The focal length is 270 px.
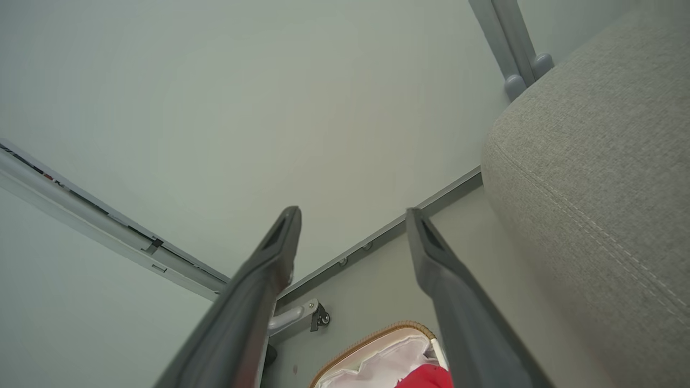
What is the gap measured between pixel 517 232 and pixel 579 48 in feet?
0.81

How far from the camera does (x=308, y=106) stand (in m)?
0.58

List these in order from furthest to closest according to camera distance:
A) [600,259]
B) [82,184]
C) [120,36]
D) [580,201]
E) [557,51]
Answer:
[82,184]
[557,51]
[120,36]
[580,201]
[600,259]

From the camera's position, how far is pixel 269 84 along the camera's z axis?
550mm

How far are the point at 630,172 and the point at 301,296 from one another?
93.7cm

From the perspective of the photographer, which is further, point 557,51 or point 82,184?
point 82,184

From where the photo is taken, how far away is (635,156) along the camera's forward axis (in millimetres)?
190

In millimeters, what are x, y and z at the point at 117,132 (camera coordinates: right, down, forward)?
(-517, -139, 584)

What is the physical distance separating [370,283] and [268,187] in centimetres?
40.5

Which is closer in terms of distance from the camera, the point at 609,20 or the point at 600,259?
the point at 600,259

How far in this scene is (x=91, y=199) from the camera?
67.4 cm

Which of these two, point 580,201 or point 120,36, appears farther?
point 120,36

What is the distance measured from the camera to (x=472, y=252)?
62.4 centimetres

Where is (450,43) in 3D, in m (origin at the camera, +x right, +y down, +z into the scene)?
(0.216, -0.304, 0.525)

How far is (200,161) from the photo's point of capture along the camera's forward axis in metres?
0.64

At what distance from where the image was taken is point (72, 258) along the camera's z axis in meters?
0.55

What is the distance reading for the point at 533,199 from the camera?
26.5 cm

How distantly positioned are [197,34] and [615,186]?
25.45 inches

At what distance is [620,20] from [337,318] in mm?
832

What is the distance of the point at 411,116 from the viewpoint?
0.60m

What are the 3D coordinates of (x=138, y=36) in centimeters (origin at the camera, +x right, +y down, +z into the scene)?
(-39.4, -30.1, 48.6)

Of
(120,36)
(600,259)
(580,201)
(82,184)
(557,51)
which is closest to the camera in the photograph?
(600,259)

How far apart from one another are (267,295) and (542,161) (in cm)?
29.6
